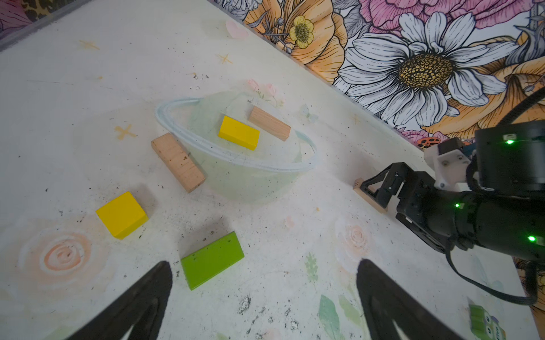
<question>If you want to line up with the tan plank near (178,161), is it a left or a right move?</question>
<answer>left</answer>
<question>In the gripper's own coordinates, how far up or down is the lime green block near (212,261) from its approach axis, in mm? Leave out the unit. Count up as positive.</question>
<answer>-88</answer>
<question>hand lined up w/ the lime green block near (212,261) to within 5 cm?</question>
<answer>no</answer>
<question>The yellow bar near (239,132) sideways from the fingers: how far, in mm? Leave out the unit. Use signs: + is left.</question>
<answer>38</answer>
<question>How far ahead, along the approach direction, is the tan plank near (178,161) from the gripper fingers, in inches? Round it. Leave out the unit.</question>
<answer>6</answer>
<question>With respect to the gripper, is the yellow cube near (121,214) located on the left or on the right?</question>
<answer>left</answer>
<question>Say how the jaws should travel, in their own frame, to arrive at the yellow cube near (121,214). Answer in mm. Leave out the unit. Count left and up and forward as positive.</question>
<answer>(137, -36, 85)</answer>
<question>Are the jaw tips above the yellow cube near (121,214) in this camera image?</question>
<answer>no</answer>
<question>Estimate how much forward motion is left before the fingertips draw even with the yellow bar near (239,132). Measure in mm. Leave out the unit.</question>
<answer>224</answer>
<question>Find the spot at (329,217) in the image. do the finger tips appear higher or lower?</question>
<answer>lower</answer>
